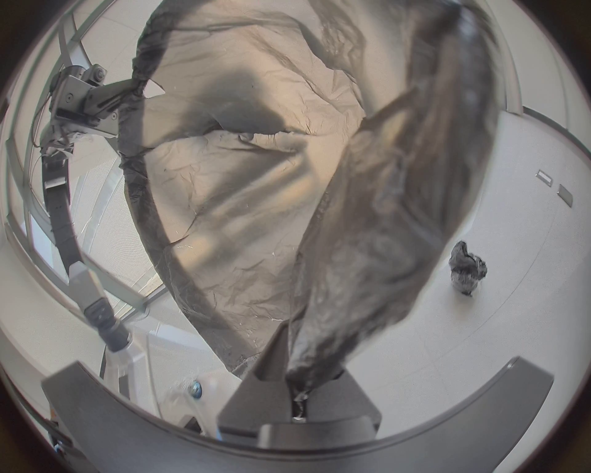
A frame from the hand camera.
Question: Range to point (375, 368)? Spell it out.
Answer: thirty-two centimetres

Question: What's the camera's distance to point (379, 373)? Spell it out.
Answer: thirty-one centimetres

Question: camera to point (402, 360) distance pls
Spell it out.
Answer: thirty centimetres

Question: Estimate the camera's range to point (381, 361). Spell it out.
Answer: thirty-two centimetres

